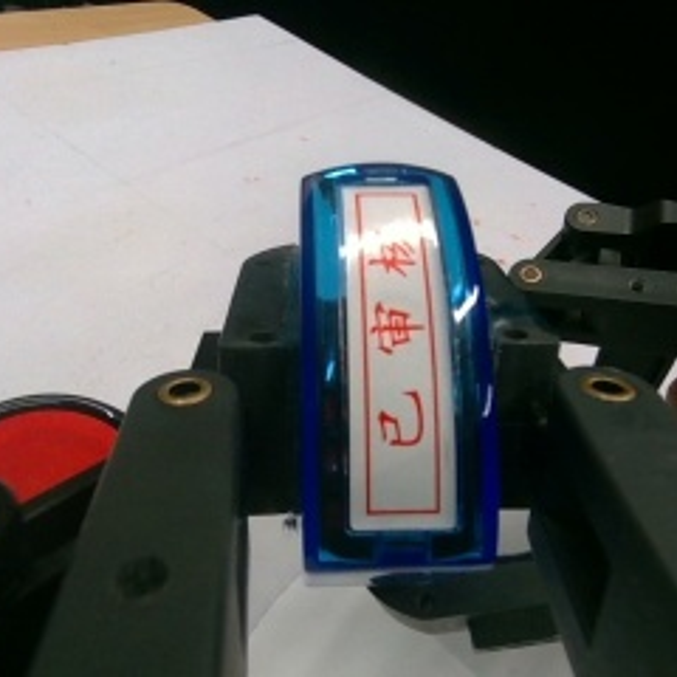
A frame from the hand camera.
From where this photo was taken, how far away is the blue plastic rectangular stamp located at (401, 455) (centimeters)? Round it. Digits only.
8

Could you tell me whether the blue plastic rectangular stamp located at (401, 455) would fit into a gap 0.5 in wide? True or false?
False

